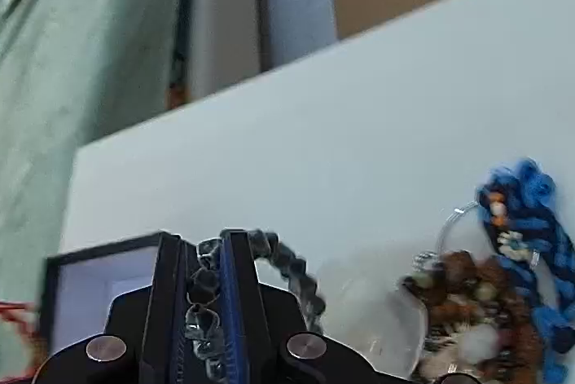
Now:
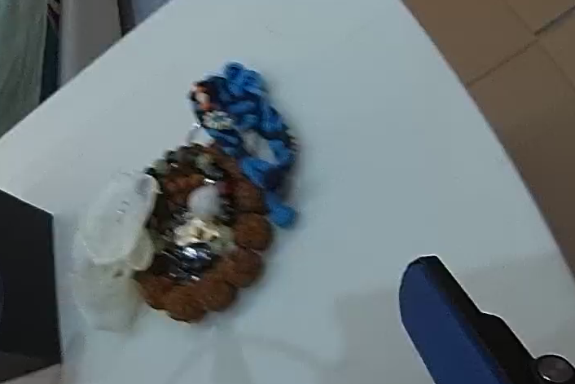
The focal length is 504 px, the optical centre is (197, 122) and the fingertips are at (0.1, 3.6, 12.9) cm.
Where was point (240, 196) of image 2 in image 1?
[522, 349]
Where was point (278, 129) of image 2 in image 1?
[573, 268]
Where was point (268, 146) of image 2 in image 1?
[556, 285]
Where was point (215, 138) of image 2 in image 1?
[506, 269]
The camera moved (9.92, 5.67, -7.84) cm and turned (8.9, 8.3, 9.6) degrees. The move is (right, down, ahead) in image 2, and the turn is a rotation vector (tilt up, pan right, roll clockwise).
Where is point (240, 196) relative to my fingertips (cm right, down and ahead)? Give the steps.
Same point in image 1: (522, 349)
Lens distortion: too large to triangulate
Estimated depth ≈ 23.4 cm
Right of the camera = (x - centre x) · depth / focal length = (240 - 197) · 23.4 / 504 = 2.0 cm
Down from the camera = (y - centre y) · depth / focal length = (196 - 122) · 23.4 / 504 = 3.4 cm
From the fingertips = (right, down, depth) - fingertips = (2.0, 3.4, 23.4) - (0.1, 3.6, 12.9) = (1.9, -0.2, 10.5) cm
Would the fingertips close on that exact spot? no
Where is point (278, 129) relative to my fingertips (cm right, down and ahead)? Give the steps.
Same point in image 1: (573, 268)
Lens distortion: too large to triangulate
Estimated depth ≈ 24.7 cm
Right of the camera = (x - centre x) · depth / focal length = (278 - 197) · 24.7 / 504 = 4.0 cm
Down from the camera = (y - centre y) · depth / focal length = (129 - 122) · 24.7 / 504 = 0.3 cm
From the fingertips = (right, down, depth) - fingertips = (4.0, 0.3, 24.7) - (0.1, 3.6, 12.9) = (3.9, -3.3, 11.8) cm
Would the fingertips close on that exact spot? no
